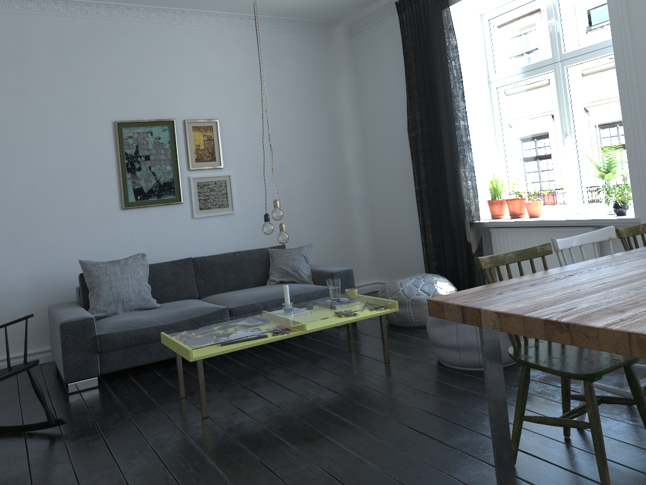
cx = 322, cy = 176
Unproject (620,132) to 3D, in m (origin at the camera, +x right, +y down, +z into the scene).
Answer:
(2.32, -0.34, 4.34)

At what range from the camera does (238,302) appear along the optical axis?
14.4 ft

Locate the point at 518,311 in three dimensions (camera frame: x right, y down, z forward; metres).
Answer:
(0.60, 0.41, 1.71)

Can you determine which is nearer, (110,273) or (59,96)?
(110,273)

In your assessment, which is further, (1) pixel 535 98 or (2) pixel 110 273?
(1) pixel 535 98

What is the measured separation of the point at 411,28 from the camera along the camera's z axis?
5.39m

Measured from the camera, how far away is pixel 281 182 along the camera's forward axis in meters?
5.92

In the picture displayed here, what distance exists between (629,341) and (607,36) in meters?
3.67

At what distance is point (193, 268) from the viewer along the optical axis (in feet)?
16.4

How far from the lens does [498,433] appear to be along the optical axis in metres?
1.92

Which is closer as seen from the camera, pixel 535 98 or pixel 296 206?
pixel 535 98

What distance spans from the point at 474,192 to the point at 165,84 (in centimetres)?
308

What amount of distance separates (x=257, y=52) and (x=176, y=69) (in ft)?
2.97

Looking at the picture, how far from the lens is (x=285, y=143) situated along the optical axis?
598 centimetres

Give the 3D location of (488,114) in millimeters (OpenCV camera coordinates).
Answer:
(1606, -597, 5386)

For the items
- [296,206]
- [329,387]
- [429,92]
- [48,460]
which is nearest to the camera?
[48,460]

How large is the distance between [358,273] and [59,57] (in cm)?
375

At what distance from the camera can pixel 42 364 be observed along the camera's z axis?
4624mm

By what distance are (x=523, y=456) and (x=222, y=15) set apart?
477cm

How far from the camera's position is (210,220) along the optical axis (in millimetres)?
5488

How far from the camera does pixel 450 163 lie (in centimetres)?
507

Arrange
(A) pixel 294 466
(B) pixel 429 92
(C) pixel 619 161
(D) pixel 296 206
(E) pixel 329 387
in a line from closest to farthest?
(A) pixel 294 466
(E) pixel 329 387
(C) pixel 619 161
(B) pixel 429 92
(D) pixel 296 206

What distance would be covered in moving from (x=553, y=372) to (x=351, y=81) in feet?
16.1
